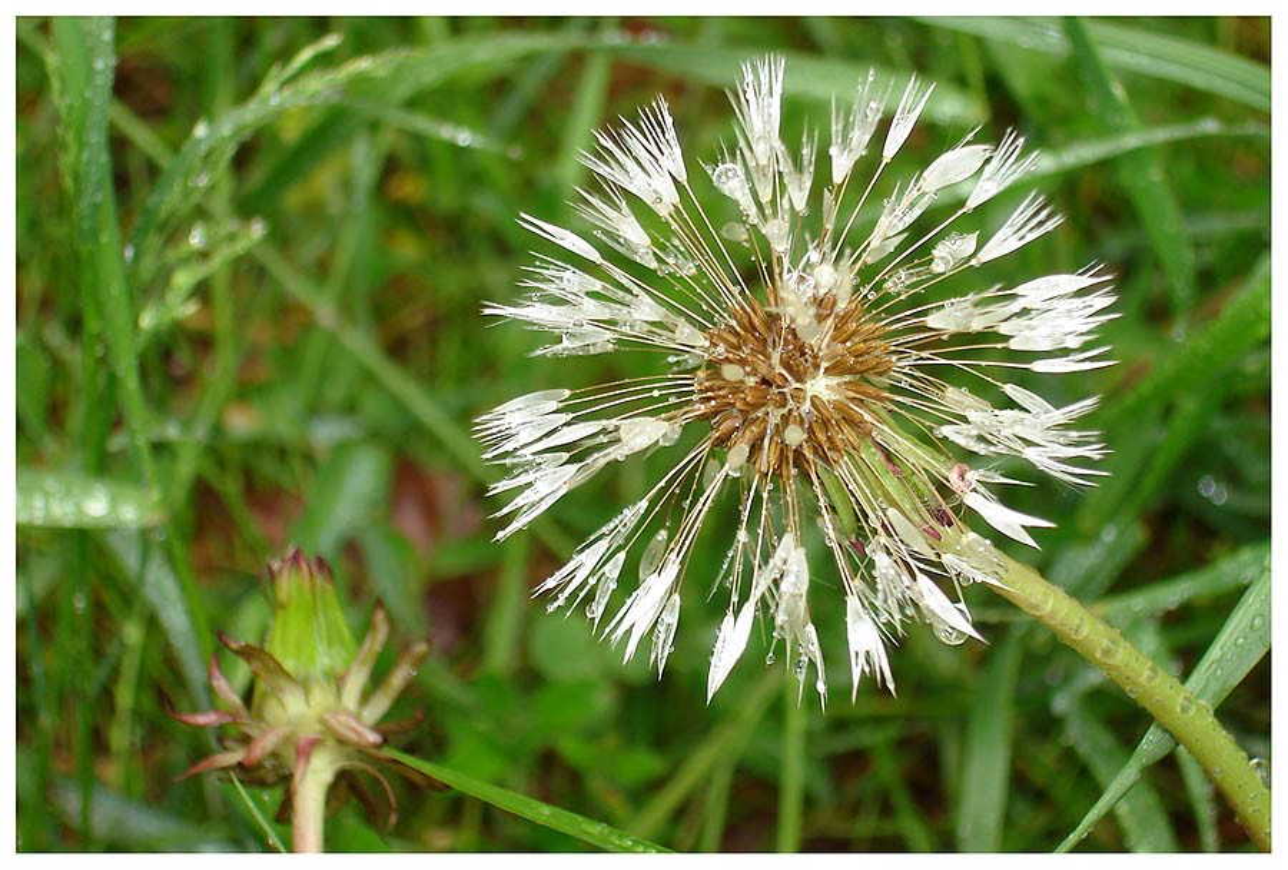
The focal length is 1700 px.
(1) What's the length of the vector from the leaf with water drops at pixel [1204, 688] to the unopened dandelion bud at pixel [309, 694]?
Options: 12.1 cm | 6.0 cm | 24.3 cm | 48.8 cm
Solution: 6.0 cm
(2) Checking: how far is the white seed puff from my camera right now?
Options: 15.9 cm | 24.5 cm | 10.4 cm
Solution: 10.4 cm
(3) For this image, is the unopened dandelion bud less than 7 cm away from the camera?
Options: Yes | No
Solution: No
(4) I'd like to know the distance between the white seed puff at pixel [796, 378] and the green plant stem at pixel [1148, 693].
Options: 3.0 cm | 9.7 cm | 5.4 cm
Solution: 3.0 cm
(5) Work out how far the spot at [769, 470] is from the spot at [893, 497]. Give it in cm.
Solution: 0.8 cm.
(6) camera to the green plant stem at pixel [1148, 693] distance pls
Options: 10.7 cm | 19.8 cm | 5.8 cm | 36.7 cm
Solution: 10.7 cm
